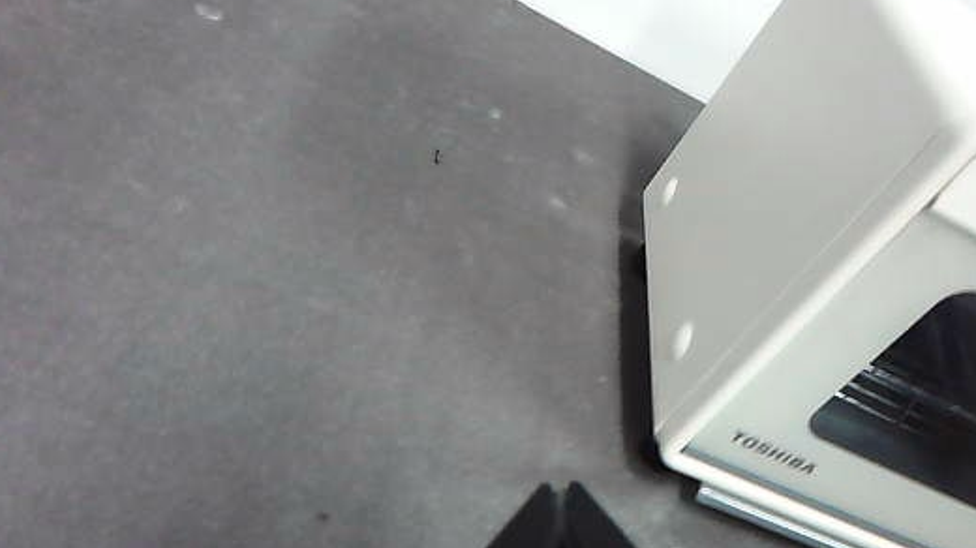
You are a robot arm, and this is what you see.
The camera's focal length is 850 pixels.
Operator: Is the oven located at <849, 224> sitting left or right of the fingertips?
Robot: Right.
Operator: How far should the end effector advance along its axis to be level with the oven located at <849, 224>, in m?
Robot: 0.180 m.
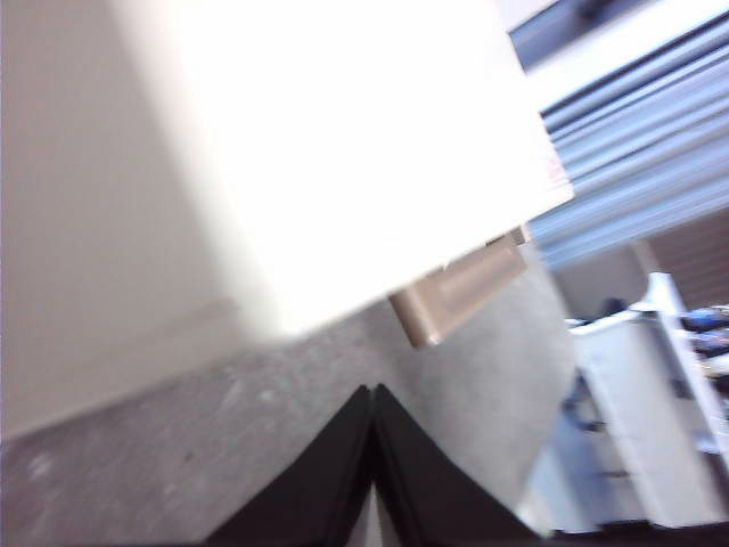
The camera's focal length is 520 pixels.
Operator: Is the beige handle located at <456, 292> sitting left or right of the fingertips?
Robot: Right.
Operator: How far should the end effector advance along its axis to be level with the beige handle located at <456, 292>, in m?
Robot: 0.090 m.
